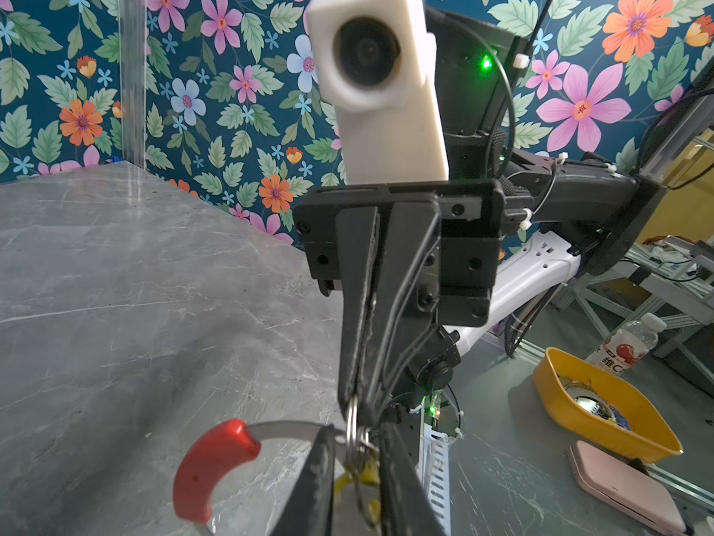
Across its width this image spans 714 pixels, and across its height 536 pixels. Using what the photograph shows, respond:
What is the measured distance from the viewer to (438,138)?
14.1cm

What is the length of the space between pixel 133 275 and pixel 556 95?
0.76m

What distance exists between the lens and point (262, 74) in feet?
2.05

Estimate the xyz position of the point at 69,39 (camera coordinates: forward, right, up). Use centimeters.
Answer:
(55.1, -52.2, 39.0)

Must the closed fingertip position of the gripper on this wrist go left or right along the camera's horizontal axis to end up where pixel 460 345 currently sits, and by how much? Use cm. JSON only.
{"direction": "right", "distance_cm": 13.8}

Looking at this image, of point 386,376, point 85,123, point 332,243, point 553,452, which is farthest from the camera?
point 85,123

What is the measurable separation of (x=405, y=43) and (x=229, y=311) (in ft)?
1.54

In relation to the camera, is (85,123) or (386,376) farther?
(85,123)

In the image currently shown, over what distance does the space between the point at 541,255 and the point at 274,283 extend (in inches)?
17.52

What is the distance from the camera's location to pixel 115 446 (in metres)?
0.30

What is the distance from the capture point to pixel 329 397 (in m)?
0.44

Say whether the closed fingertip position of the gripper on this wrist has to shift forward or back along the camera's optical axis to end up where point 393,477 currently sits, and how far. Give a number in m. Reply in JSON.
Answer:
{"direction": "back", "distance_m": 0.023}

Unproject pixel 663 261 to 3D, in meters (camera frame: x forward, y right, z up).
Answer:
(0.571, 0.589, 0.012)

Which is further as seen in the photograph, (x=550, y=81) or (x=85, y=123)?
(x=85, y=123)

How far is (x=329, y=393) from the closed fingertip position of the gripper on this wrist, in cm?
37.2

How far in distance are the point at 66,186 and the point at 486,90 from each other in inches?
29.16

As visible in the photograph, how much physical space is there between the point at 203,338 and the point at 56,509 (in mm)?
207

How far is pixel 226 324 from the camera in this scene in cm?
46.8

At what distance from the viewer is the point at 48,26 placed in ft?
1.70

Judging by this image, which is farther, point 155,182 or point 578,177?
point 155,182

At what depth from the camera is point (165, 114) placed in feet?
2.32

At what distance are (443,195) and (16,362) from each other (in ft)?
1.54

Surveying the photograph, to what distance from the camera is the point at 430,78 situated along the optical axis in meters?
0.12

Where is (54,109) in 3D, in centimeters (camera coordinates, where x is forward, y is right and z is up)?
(57.3, -57.2, 28.2)

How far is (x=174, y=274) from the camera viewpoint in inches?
19.89

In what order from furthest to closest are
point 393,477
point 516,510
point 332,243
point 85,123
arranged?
point 85,123, point 516,510, point 332,243, point 393,477

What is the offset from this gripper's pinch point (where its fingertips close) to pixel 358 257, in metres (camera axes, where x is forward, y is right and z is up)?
(0.028, 0.000, 0.056)
